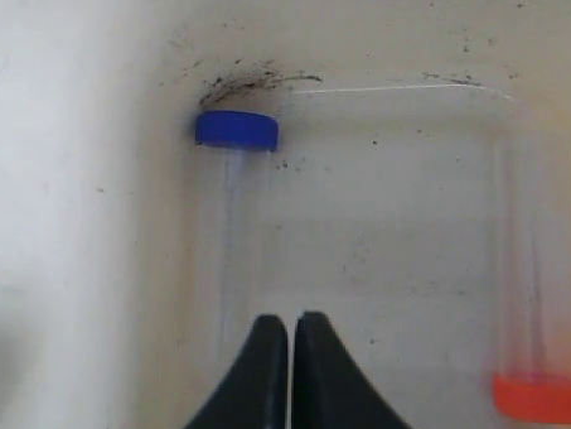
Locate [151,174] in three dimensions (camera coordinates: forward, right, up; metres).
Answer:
(0.238, -0.051, 0.015)

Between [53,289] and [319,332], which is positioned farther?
[53,289]

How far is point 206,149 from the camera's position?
0.905 ft

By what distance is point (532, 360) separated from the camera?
239 millimetres

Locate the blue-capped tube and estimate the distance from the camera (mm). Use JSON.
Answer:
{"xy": [235, 130], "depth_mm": 248}

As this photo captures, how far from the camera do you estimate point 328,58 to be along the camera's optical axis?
0.25 metres

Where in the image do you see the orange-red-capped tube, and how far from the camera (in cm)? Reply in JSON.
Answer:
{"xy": [543, 398], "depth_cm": 22.1}

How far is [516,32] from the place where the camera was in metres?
0.21

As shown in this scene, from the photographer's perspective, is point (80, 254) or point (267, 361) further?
point (80, 254)

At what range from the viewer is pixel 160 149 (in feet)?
0.80

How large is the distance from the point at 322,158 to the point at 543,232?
94 mm

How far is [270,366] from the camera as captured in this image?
0.311 ft

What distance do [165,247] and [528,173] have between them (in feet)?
0.49

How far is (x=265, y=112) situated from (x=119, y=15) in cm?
10.0

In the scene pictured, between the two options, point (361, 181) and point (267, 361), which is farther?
point (361, 181)

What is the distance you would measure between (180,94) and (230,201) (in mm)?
55

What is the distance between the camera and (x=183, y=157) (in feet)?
0.87

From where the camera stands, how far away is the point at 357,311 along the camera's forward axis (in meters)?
0.26

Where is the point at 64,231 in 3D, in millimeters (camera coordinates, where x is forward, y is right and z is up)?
(185, -65, -5)
